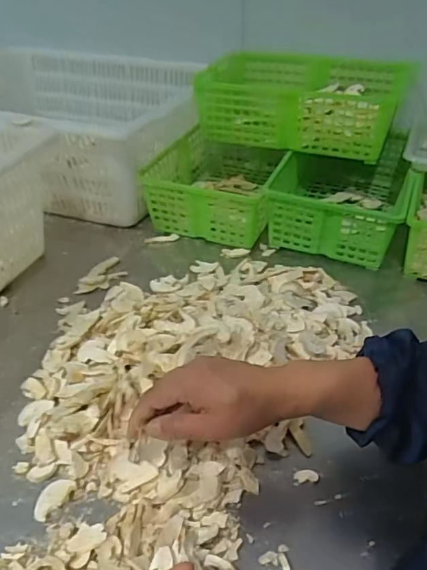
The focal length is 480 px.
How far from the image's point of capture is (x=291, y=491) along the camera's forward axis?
467 mm

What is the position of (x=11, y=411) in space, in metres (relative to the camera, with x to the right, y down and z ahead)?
(-0.234, 0.147, 0.563)

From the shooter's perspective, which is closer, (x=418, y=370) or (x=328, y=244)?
(x=418, y=370)

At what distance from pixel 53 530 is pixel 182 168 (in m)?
0.700

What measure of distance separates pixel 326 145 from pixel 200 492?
61.4cm

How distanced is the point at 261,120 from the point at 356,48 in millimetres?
244

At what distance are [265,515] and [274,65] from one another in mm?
850

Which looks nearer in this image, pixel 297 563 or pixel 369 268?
pixel 297 563

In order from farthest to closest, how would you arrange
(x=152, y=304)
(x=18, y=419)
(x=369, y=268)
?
(x=369, y=268), (x=152, y=304), (x=18, y=419)

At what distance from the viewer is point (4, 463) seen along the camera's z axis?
0.507 m

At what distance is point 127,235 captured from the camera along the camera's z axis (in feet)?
2.898

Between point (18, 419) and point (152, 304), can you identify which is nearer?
point (18, 419)

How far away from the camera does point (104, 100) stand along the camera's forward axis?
115.1 centimetres

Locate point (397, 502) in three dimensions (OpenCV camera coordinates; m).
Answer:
(0.183, 0.215, 0.454)

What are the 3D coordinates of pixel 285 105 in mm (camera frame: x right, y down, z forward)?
(121, -295, 831)

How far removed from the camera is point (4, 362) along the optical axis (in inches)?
24.45

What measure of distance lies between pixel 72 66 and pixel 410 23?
72.9 cm

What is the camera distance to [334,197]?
922 mm

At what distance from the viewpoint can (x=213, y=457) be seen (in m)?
0.492

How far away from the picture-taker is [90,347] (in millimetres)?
624

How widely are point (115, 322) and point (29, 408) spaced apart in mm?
150

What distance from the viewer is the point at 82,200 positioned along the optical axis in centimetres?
88.9

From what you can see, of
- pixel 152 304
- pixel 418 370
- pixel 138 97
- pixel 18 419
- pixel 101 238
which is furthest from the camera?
pixel 138 97
